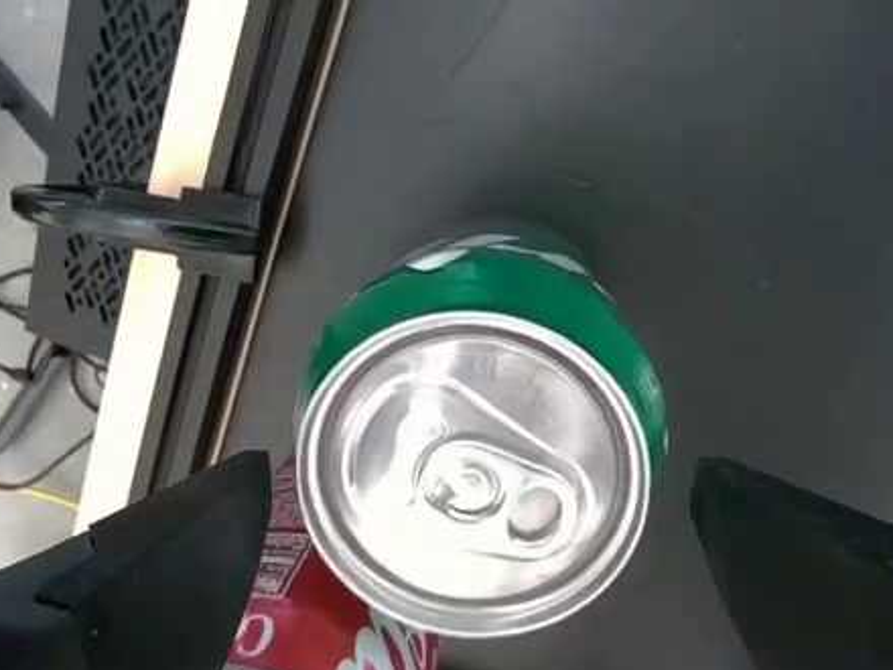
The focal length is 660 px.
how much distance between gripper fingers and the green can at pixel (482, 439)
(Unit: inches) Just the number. 0.6
